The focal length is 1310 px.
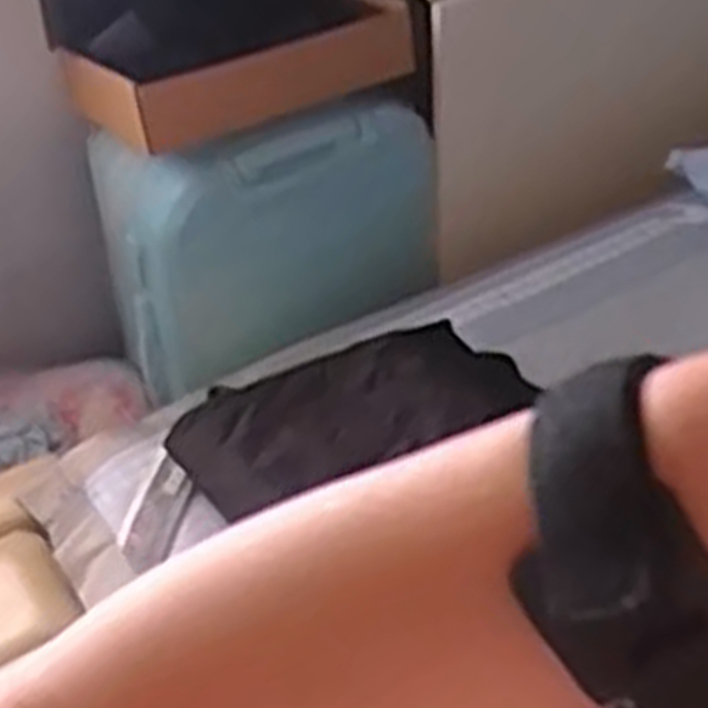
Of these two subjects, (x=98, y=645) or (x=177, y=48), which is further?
(x=177, y=48)

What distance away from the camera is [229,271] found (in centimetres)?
166.0

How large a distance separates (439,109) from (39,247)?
0.651 m

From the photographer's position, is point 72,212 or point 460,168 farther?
point 72,212

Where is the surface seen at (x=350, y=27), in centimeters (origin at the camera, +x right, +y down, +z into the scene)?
(-0.4, -38.1, 151.6)

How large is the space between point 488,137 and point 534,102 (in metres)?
0.073

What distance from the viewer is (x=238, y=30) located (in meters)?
1.676

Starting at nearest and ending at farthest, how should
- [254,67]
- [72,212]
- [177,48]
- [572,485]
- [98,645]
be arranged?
1. [572,485]
2. [98,645]
3. [254,67]
4. [177,48]
5. [72,212]

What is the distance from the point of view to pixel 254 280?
168.9 cm

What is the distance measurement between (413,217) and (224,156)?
0.995 ft

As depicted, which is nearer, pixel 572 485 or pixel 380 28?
pixel 572 485

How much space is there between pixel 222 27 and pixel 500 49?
35.6 centimetres

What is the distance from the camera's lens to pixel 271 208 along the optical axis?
5.315ft

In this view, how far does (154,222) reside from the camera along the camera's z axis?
1.555m

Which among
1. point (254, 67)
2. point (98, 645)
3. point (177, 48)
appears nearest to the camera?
point (98, 645)

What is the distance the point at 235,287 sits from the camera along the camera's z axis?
168.2cm

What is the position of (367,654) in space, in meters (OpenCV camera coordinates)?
(0.003, 0.062, 0.273)

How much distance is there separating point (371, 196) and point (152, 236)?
29.2cm

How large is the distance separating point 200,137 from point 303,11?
31.5 centimetres

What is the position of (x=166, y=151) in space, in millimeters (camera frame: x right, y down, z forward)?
(-214, -232, 1489)

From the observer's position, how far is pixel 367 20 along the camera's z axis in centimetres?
152.4

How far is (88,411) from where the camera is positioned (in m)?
1.781

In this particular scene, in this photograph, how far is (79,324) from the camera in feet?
6.585
